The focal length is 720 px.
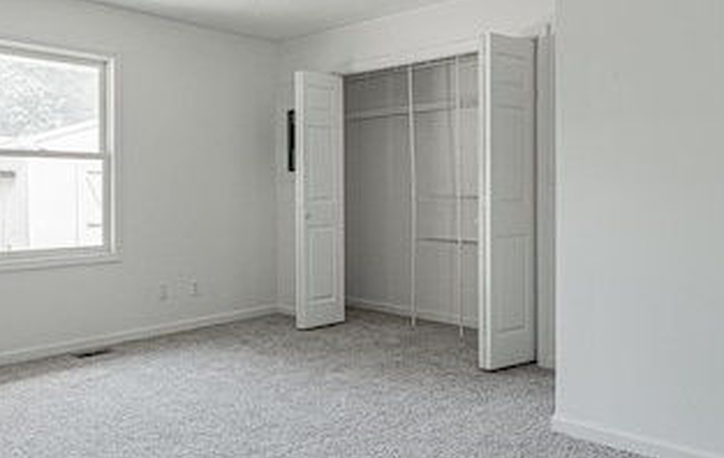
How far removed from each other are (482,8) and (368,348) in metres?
2.53

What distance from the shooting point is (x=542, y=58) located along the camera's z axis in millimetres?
4867

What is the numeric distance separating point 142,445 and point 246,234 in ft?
10.4

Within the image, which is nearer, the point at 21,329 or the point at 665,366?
the point at 665,366

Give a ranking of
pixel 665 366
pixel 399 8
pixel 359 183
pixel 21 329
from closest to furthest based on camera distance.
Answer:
pixel 665 366 → pixel 21 329 → pixel 399 8 → pixel 359 183

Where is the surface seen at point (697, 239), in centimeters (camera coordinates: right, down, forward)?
(133, 4, 311)

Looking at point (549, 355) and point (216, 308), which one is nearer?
point (549, 355)

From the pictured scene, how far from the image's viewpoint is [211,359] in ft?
15.6

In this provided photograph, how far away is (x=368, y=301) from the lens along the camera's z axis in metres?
6.92

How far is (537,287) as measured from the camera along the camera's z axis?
4976 millimetres

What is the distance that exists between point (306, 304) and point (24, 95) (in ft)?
8.67

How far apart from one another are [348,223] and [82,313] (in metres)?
2.85

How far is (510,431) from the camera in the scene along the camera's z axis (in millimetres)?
3558

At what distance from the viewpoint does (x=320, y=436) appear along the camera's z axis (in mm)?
3391

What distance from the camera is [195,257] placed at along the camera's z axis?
5.80 metres

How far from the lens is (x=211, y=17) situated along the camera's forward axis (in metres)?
5.49

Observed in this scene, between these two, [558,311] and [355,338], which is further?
[355,338]

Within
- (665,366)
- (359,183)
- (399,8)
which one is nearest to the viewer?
(665,366)

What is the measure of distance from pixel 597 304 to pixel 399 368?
159cm

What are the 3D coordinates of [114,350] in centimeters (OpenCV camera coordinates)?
(-176, 86, 494)

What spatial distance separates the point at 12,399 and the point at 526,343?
126 inches

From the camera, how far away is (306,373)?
4496mm

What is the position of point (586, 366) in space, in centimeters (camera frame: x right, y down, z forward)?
(100, 63, 348)
